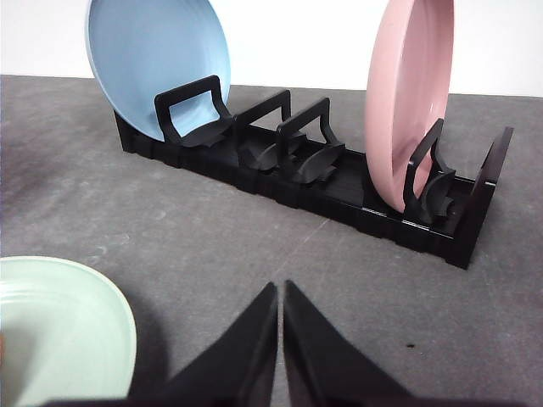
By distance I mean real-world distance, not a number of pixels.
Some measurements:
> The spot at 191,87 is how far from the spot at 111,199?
About 16.3 cm.
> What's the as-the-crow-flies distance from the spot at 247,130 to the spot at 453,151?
About 26.2 cm.
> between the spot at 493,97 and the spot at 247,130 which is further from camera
The spot at 493,97.
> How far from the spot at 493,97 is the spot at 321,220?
About 48.1 cm.
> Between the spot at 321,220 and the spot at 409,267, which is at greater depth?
The spot at 321,220.
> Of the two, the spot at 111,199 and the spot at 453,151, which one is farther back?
The spot at 453,151.
